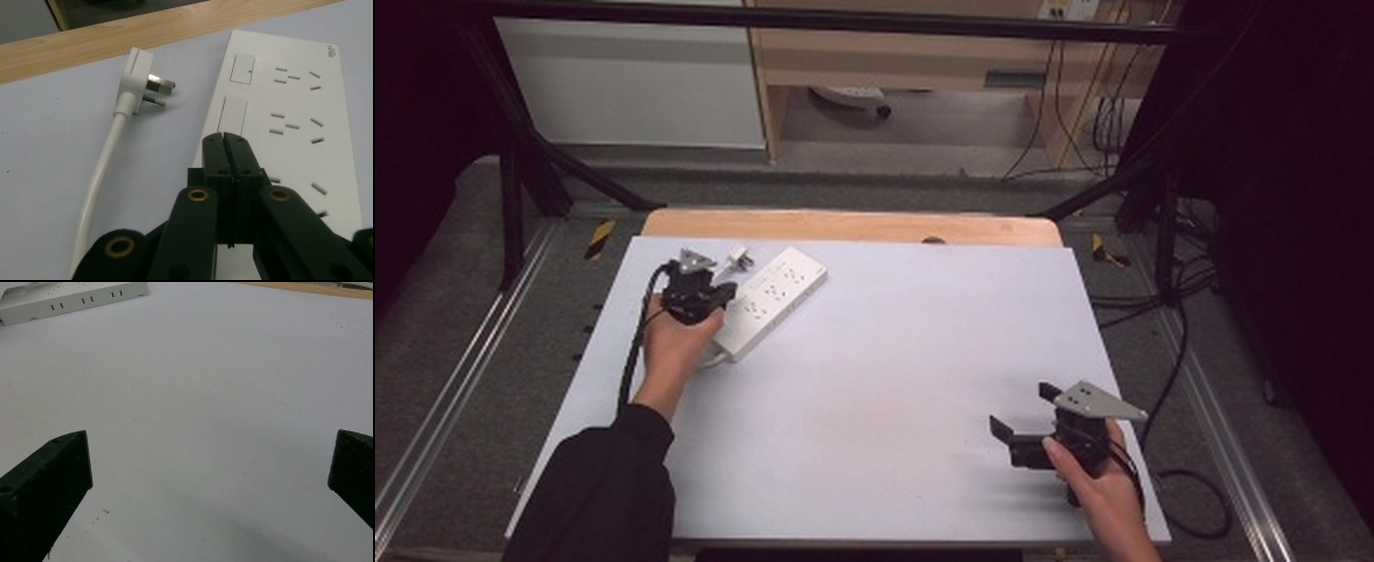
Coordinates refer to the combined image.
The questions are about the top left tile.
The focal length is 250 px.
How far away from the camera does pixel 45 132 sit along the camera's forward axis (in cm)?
17.9

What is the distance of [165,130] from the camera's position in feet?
0.588

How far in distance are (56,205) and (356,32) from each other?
0.298m

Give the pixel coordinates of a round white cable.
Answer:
(100,169)

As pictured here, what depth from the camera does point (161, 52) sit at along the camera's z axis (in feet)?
0.753

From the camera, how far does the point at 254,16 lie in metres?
0.300

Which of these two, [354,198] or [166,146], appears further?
[166,146]

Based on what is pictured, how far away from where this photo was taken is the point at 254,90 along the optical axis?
0.539 ft

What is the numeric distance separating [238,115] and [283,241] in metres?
0.102

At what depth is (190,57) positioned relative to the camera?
0.735 feet

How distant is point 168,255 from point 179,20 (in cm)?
29.5

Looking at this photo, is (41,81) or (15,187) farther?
(41,81)

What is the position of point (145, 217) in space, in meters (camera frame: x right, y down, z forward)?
(-0.023, 0.044, 0.144)

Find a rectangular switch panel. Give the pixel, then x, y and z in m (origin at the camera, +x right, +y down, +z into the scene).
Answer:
(231,113), at (0.027, -0.016, 0.152)

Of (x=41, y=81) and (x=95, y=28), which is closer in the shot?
(x=41, y=81)

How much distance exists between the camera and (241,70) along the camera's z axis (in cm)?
17.5

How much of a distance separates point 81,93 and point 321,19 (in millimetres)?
248

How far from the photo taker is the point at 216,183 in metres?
0.081

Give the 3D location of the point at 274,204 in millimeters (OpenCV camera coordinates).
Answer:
(24, 18, 68)
